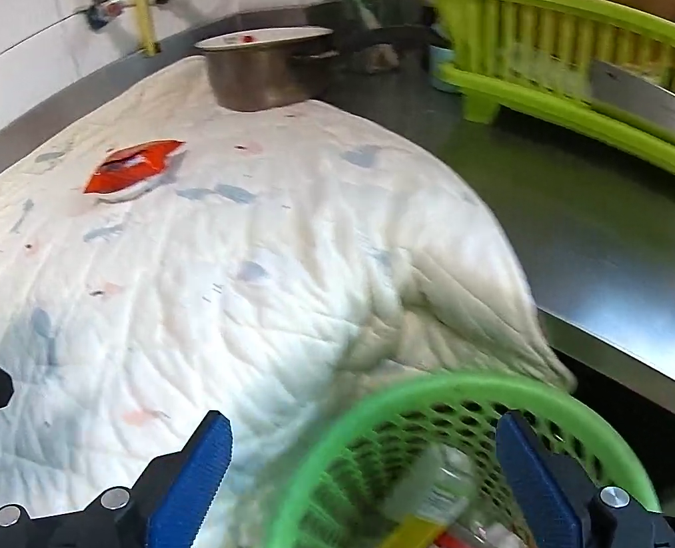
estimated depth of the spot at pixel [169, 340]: 0.25 m
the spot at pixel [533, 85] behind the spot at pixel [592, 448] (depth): 0.12 m
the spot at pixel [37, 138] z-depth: 0.46 m
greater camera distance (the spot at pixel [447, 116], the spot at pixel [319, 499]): the spot at pixel [447, 116]
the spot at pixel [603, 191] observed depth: 0.33 m
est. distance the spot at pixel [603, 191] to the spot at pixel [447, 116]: 0.21 m
